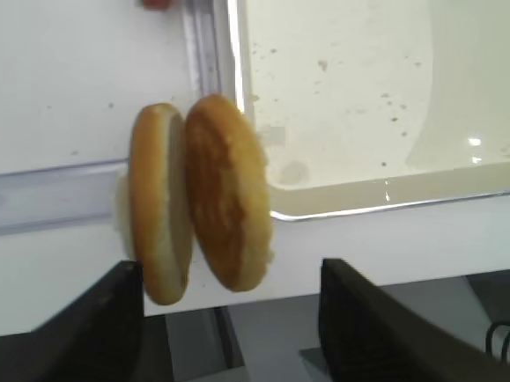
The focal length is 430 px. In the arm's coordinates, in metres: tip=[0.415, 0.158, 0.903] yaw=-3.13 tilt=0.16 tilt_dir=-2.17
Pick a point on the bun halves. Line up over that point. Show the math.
Bun halves: at (197, 198)
Going straight down, the gripper lands at: (215, 220)
Offset right in the image: about -0.007 m
Offset up in the image: about 0.003 m
Image right, in the arm's axes = (cos(yaw), sin(yaw)) = (cos(-3.13), sin(-3.13)) = (-1.000, -0.012)
Image up, in the arm's axes = (-sin(yaw), cos(yaw)) = (0.012, -1.000)
Move = offset right * image right + offset up * image up = -0.007 * (-1.000, -0.012) + 0.003 * (0.012, -1.000) = (0.007, -0.003) m
Target = tip + move = (0.415, 0.158) + (0.007, -0.003) = (0.422, 0.155) m
Distance to move = sqrt(0.007^2 + (-0.003)^2) = 0.008 m
Lined up before moving (within 0.02 m)? 0.008 < 0.02, so yes
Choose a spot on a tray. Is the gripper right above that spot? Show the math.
Tray: at (343, 188)
Going straight down, the gripper lands at: (215, 220)
Offset right in the image: about 0.078 m
Offset up in the image: about -0.003 m
Image right, in the arm's axes = (cos(yaw), sin(yaw)) = (cos(-3.13), sin(-3.13)) = (-1.000, -0.012)
Image up, in the arm's axes = (-sin(yaw), cos(yaw)) = (0.012, -1.000)
Move = offset right * image right + offset up * image up = 0.078 * (-1.000, -0.012) + (-0.003) * (0.012, -1.000) = (-0.078, 0.002) m
Target = tip + move = (0.415, 0.158) + (-0.078, 0.002) = (0.337, 0.160) m
Distance to move = sqrt((-0.078)^2 + 0.002^2) = 0.078 m
Lined up (within 0.02 m)? 0.078 >= 0.02, so no
